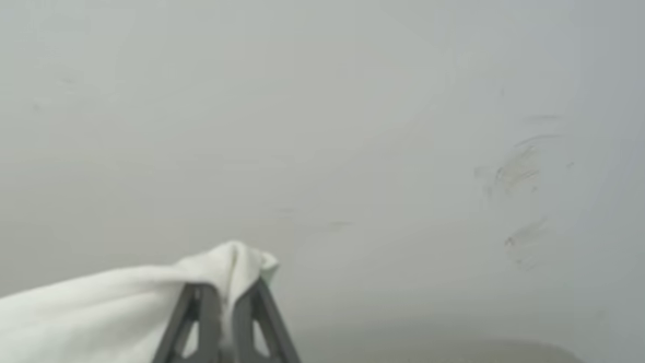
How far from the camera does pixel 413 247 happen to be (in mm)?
645

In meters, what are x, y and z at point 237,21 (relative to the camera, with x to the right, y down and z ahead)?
(-0.080, -0.146, 0.505)

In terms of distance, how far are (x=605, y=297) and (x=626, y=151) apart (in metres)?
0.204

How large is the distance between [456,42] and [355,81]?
3.78 inches

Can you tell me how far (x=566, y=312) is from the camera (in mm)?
722

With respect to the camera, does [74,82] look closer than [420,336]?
Yes

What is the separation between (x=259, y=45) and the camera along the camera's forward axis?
0.517 metres

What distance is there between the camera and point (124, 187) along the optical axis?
0.557 metres

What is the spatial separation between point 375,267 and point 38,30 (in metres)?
0.443

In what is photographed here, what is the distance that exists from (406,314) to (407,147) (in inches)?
9.01

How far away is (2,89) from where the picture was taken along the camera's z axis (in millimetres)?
494

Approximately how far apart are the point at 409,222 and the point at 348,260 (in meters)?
0.082

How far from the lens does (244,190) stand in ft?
1.906

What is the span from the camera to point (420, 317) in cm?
69.6

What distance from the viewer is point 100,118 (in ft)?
1.712

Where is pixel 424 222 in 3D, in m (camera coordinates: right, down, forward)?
(0.111, 0.047, 0.631)

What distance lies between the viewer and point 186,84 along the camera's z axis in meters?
0.522

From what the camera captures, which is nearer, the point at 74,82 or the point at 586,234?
the point at 74,82

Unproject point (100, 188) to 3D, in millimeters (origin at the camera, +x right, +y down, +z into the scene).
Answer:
(-243, 5, 554)

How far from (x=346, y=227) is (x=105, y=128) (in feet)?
0.935
